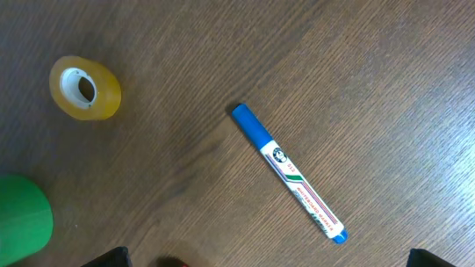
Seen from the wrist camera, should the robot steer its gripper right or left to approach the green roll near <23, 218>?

Left.

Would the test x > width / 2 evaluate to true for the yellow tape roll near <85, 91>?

No.

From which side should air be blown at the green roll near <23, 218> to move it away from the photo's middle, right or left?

Right.

